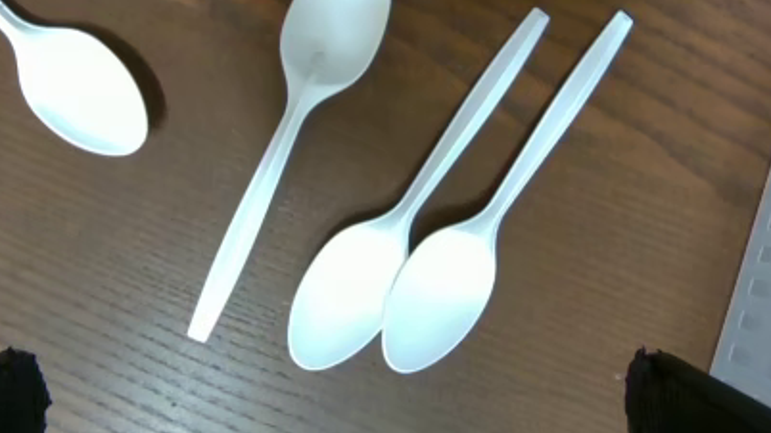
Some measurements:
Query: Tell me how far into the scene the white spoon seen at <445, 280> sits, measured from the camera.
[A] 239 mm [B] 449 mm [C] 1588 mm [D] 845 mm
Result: A
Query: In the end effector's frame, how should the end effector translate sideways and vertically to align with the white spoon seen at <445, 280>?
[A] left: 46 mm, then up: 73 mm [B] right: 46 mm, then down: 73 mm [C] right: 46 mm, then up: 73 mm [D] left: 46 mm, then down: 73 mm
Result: B
